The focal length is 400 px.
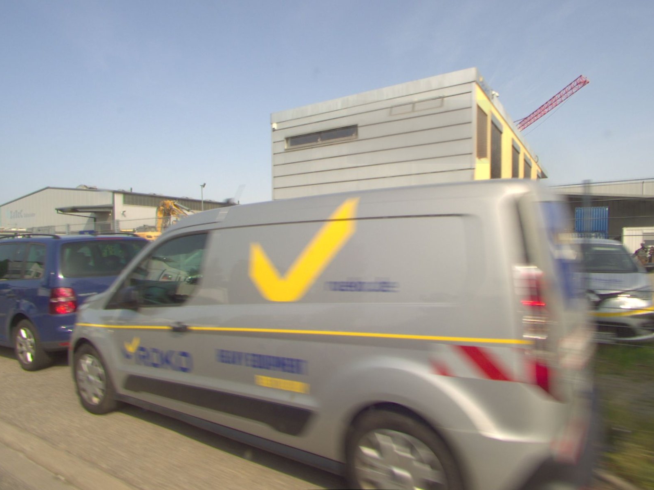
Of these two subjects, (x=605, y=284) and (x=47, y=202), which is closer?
(x=605, y=284)

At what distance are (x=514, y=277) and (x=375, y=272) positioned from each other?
2.27 feet

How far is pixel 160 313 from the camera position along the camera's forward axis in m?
3.11

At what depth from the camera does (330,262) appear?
2.28 metres

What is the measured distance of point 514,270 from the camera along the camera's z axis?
1743 mm

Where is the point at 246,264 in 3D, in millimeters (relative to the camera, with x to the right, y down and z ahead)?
(-514, 123, 2622)

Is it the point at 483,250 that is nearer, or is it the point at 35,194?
the point at 483,250

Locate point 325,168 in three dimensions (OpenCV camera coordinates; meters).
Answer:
(-0.03, -3.38, 18.57)

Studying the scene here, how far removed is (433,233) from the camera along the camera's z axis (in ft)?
6.48

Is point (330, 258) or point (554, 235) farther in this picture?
point (330, 258)

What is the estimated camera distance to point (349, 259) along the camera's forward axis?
221 centimetres

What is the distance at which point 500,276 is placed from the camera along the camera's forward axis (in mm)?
1761

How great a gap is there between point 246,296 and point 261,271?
0.59 feet

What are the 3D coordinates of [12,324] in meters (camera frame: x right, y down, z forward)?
(-3.99, 0.97, 5.36)

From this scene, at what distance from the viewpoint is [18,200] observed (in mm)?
65534

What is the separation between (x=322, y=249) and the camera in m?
2.31

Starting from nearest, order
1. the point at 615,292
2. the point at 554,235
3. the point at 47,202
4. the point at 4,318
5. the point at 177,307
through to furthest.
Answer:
the point at 554,235, the point at 177,307, the point at 615,292, the point at 4,318, the point at 47,202

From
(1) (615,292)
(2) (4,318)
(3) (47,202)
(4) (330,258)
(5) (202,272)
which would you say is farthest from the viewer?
(3) (47,202)

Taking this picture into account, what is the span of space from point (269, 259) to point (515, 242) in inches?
57.2

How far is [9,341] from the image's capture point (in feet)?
17.8

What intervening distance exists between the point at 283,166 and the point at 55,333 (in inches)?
625

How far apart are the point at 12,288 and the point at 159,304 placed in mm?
3239

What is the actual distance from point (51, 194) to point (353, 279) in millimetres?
69449
